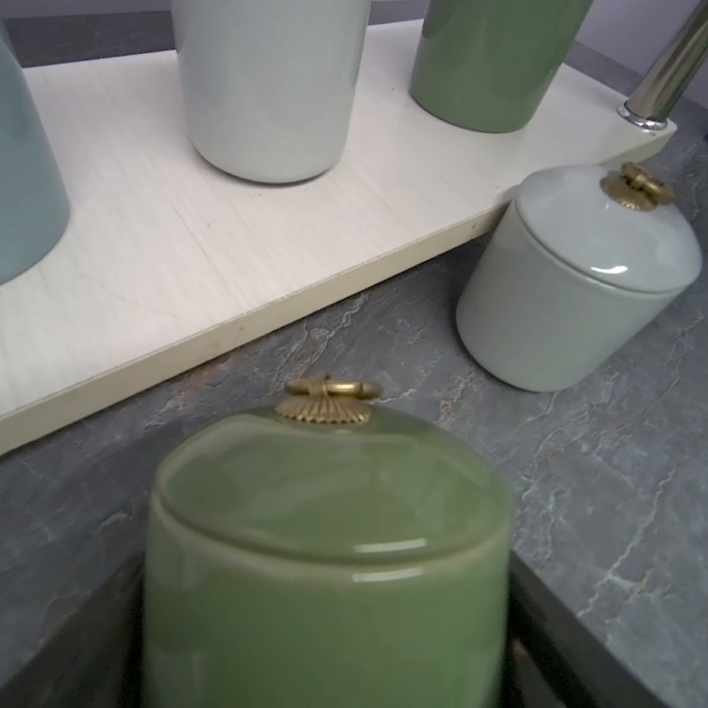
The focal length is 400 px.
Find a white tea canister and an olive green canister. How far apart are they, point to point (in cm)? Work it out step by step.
White tea canister: pixel (593, 254), depth ≈ 14.8 cm
Olive green canister: pixel (494, 45), depth ≈ 19.8 cm
Offset across the image ≈ 10.9 cm
Depth offset = 19.8 − 14.8 = 5.0 cm
Straight-line distance = √(offset across the image² + depth offset²) = √(10.9² + 5.0²) = 12.0 cm
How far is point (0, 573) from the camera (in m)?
0.140
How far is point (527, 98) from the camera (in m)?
0.220
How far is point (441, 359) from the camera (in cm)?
21.5
